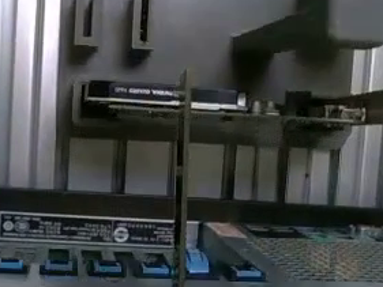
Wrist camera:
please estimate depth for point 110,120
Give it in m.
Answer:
0.357 m
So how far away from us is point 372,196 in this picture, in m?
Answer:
0.417 m
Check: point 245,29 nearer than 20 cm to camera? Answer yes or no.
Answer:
no
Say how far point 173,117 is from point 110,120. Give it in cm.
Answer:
5.3 cm
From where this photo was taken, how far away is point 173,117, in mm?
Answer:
325 mm
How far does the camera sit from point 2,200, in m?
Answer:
0.335 m
